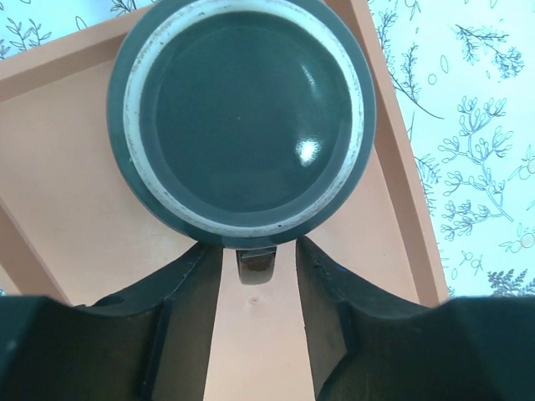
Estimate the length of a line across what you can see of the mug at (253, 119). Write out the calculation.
Physical span: about 8.3 cm
Edges: (132, 29), (350, 192)
Apparent span = sqrt((350 - 132)^2 + (192 - 29)^2) = 272 px
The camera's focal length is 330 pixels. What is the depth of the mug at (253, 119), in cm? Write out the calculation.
Depth = focal length * physical span / apparent span = 330 * 8.3 / 272 = 10.1 cm
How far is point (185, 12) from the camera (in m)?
0.091
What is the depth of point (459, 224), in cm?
23.4
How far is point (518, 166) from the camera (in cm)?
22.7
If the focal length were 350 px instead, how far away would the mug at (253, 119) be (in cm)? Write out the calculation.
Depth = focal length * physical span / apparent span = 350 * 8.3 / 272 = 10.7 cm
